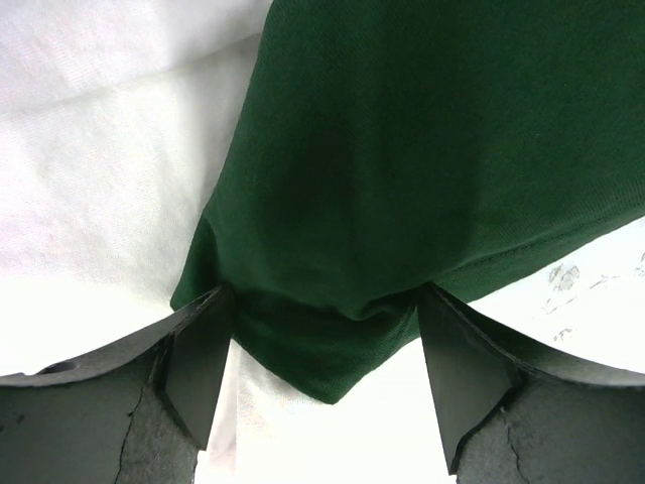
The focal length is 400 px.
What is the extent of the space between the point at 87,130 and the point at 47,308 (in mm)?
77

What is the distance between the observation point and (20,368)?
16.8cm

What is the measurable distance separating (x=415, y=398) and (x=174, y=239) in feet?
0.423

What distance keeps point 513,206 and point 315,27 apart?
2.81 inches

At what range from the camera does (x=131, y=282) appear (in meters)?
0.151

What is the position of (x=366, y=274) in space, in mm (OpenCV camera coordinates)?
(12, 10, 126)

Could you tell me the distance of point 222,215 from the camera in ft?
0.403

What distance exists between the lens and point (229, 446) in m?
0.196

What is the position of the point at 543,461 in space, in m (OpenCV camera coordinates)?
(0.036, 0.036, 0.065)

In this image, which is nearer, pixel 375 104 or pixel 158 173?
pixel 375 104

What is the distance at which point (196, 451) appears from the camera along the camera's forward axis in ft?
0.352

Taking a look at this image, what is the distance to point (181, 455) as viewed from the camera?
9.7 centimetres

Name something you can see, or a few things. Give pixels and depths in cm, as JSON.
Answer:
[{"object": "white t-shirt", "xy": [102, 182], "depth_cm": 13.2}]

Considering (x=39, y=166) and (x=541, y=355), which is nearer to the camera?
(x=541, y=355)

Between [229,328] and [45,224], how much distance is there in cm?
7.5

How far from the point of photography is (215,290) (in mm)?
132

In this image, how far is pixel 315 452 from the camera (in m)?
0.200

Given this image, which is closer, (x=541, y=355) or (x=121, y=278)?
(x=541, y=355)
